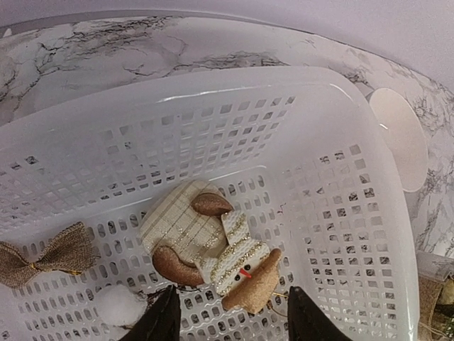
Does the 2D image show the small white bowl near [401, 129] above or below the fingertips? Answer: The small white bowl near [401, 129] appears above the fingertips in the 2D image.
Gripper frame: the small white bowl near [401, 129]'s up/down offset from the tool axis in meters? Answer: It's 0.038m up.
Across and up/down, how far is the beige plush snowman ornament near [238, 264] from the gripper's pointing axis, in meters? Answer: It's 0.004m to the right and 0.048m down.
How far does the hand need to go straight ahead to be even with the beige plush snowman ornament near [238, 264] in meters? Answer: Around 0.069m forward.
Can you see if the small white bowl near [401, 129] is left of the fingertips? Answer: No.
